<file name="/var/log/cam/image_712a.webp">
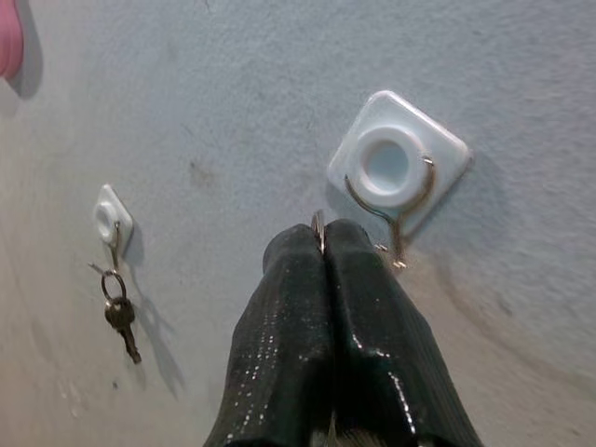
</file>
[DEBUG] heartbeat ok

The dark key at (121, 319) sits 0.278 m from the camera.
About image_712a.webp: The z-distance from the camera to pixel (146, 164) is 0.238 m.
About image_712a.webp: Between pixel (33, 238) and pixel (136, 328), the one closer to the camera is pixel (136, 328).
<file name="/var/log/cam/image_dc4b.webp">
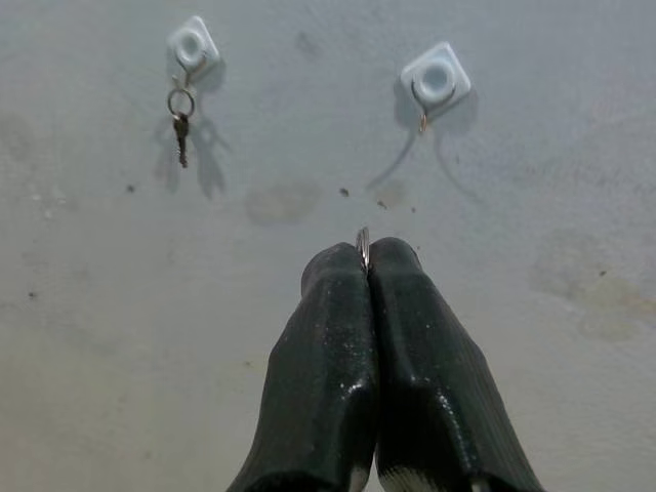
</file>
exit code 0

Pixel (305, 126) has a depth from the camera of 0.366 m.
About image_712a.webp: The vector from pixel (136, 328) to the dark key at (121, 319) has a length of 0.020 m.
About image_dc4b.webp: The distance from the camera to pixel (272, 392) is 0.060 m.
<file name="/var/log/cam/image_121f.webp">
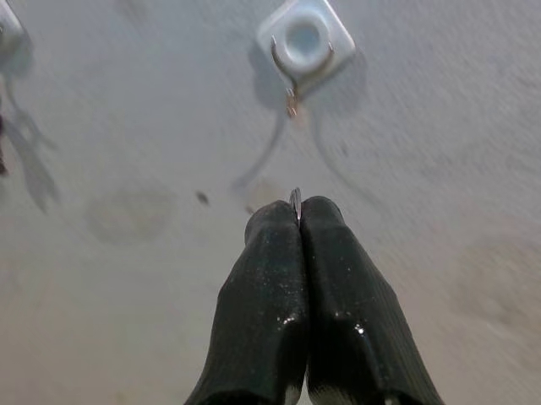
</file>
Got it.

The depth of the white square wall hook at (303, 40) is 0.179 m.
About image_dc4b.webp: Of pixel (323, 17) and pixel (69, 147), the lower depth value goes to pixel (323, 17).
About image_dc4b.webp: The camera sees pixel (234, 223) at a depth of 0.420 m.
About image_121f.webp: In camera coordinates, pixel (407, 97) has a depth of 0.178 m.
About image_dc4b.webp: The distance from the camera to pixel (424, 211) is 0.349 m.
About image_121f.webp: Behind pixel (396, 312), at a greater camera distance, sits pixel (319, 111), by 0.131 m.
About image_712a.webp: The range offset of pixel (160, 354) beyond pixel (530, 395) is 0.156 m.
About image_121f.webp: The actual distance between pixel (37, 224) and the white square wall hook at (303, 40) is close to 0.258 m.
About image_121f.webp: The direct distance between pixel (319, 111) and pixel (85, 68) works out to 0.158 m.
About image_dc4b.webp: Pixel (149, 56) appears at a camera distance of 0.396 m.
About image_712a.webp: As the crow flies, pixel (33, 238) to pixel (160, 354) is 0.233 m.
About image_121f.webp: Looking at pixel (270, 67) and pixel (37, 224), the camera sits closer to pixel (270, 67).
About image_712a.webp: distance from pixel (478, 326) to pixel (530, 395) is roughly 0.026 m
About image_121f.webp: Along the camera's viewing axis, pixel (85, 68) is 0.225 m out.
